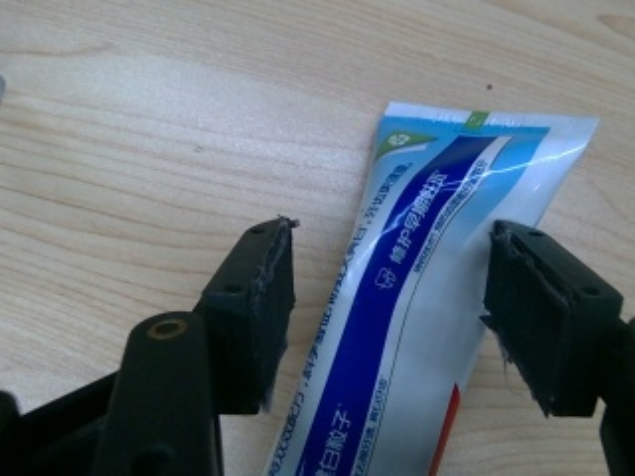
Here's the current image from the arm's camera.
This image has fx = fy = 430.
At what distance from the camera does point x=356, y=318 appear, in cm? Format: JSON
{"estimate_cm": 10.0}
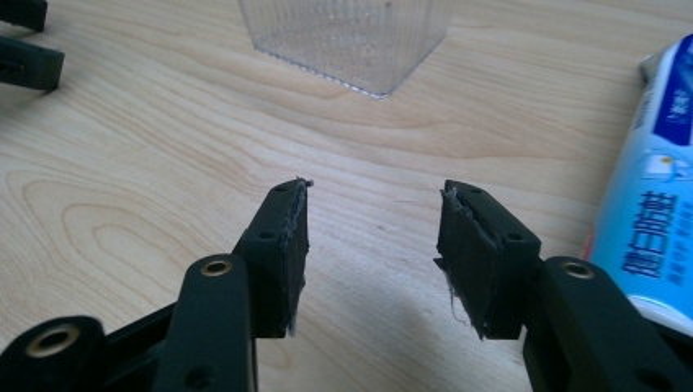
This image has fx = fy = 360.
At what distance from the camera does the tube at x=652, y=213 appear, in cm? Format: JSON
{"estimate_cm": 10.3}
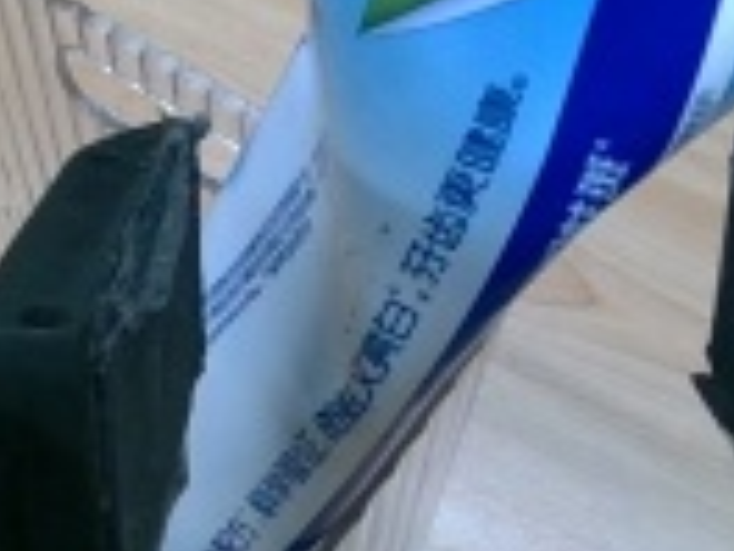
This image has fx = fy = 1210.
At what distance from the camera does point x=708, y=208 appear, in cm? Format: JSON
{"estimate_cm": 29.7}
